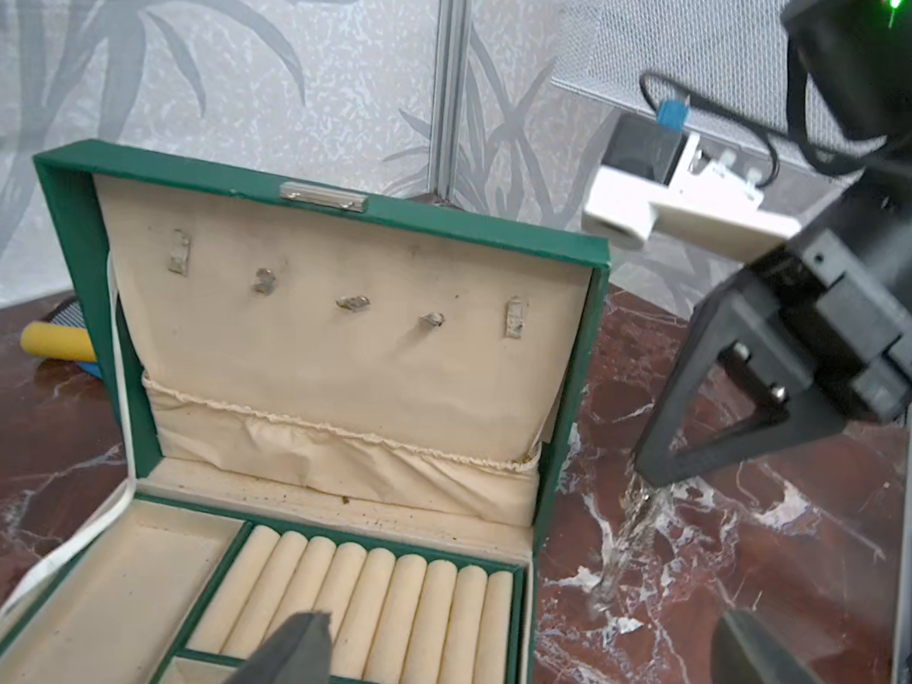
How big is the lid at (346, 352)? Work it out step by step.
True span: about 25.6 cm
Edges: (81, 301), (579, 397)
Span in pixels = sqrt((579 - 81)^2 + (397 - 301)^2) = 507 px
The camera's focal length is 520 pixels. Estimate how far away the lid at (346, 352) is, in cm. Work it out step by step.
Distance = focal length * true span / span in pixels = 520 * 25.6 / 507 = 26.3 cm
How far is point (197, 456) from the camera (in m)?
0.303
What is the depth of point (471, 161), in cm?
86.1
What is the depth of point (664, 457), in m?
0.223
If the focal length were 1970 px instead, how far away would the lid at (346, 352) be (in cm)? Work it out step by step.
Distance = focal length * true span / span in pixels = 1970 * 25.6 / 507 = 99.5 cm
